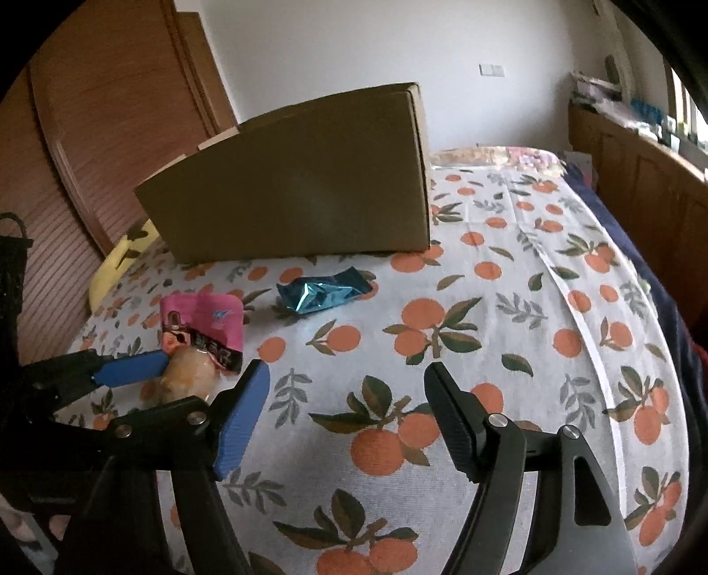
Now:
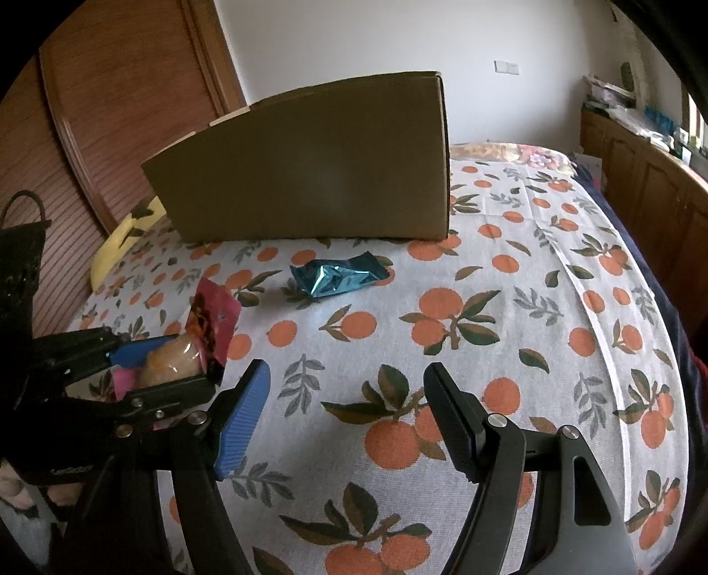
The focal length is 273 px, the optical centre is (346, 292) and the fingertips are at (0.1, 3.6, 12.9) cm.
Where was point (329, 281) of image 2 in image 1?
[313, 297]
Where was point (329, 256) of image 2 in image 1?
[316, 273]
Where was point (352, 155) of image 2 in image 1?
[332, 174]
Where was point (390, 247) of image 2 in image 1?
[374, 261]
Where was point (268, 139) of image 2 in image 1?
[252, 162]
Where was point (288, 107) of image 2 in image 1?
[274, 129]
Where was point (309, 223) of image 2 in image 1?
[297, 241]
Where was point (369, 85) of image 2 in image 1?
[350, 101]
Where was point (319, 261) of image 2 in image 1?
[304, 279]
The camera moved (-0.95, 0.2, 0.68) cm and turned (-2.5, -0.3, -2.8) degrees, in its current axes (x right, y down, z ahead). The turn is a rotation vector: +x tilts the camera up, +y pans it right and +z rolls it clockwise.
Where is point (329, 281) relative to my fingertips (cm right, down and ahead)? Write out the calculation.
Match in image 1: (313, 297)
Lens distortion: small
Without the rotation = (313, 297) rotated by (2.5, 0.3, 2.8) degrees = (315, 284)
Shift in x = 315 - 329 = -14 px
Pixels from centre = 315 - 346 = -31 px
Depth = (focal length · move right - pixels from centre · move ahead) / shift = (273 · (-0.95) - (-31) · 0.68) / (-14) = (-259.35 - (-21.08)) / (-14) = -238.27 / (-14) = 17.0 cm
Right of the camera = (x - centre x) · depth / focal length = (329 - 346) · 17.0 / 273 = -1.1 cm
Down from the camera = (y - centre y) · depth / focal length = (281 - 292) · 17.0 / 273 = -0.7 cm
Offset = (right, down, depth) - fingertips = (-1.1, -0.7, 17.0) - (0.1, 3.6, 12.9) = (-1.2, -4.3, 4.1) cm
Between the fingers? no
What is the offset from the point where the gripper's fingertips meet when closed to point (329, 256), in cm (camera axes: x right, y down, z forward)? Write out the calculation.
Match in image 1: (316, 273)
Lens distortion: too large to triangulate
Depth ≈ 21.8 cm
Right of the camera = (x - centre x) · depth / focal length = (329 - 346) · 21.8 / 273 = -1.4 cm
Down from the camera = (y - centre y) · depth / focal length = (256 - 292) · 21.8 / 273 = -2.9 cm
Offset = (right, down, depth) - fingertips = (-1.4, -2.9, 21.8) - (0.1, 3.6, 12.9) = (-1.5, -6.5, 8.9) cm
Between the fingers? no
